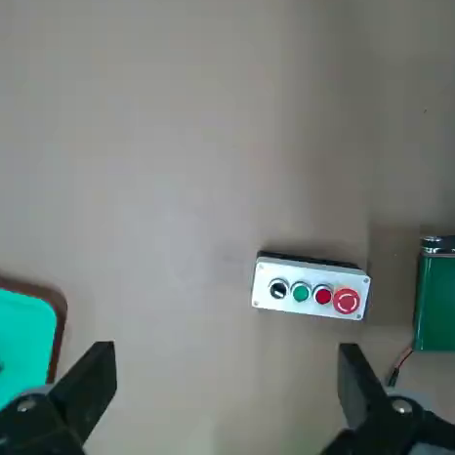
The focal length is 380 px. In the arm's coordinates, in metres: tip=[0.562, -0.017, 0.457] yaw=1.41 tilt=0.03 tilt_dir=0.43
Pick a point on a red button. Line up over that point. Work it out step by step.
Red button: at (347, 301)
Going straight down, the gripper lands at: (243, 213)
Offset right in the image ≈ 0.149 m
Offset up in the image ≈ -0.119 m
Image right, in the arm's axes = (cos(yaw), sin(yaw)) = (cos(1.41), sin(1.41)) = (0.160, 0.987)
Image up, in the arm's axes = (-sin(yaw), cos(yaw)) = (-0.987, 0.160)
Move = offset right * image right + offset up * image up = 0.149 * (0.160, 0.987) + (-0.119) * (-0.987, 0.160) = (0.141, 0.128) m
Target = tip + move = (0.562, -0.017) + (0.141, 0.128) = (0.703, 0.111) m
Length of the move = sqrt(0.141^2 + 0.128^2) = 0.190 m
Already lined up (within 0.02 m)? 0.190 >= 0.02, so no
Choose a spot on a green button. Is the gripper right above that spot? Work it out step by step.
Green button: at (301, 293)
Going straight down, the gripper lands at: (243, 213)
Offset right in the image ≈ 0.084 m
Offset up in the image ≈ -0.109 m
Image right, in the arm's axes = (cos(yaw), sin(yaw)) = (cos(1.41), sin(1.41)) = (0.160, 0.987)
Image up, in the arm's axes = (-sin(yaw), cos(yaw)) = (-0.987, 0.160)
Move = offset right * image right + offset up * image up = 0.084 * (0.160, 0.987) + (-0.109) * (-0.987, 0.160) = (0.121, 0.065) m
Target = tip + move = (0.562, -0.017) + (0.121, 0.065) = (0.683, 0.048) m
Length of the move = sqrt(0.121^2 + 0.065^2) = 0.137 m
Lined up (within 0.02 m)? 0.137 >= 0.02, so no
